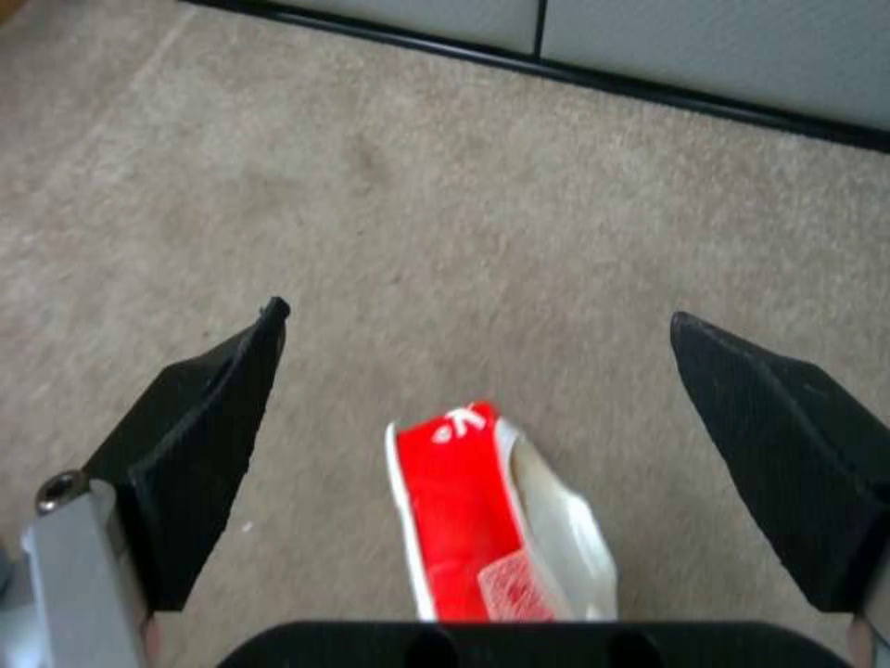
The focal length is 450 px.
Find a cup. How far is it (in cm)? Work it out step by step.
Position in the image: (473, 520)
Opposite edges: (404, 540), (587, 502)
Span in the image = sqrt((587 - 404)^2 + (540 - 502)^2) = 187 px
True span ≈ 8.8 cm
Depth = focal length * true span / span in the image = 450 * 8.8 / 187 = 21.2 cm
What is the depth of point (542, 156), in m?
0.348
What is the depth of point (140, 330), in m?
0.296
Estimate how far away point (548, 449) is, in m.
0.249
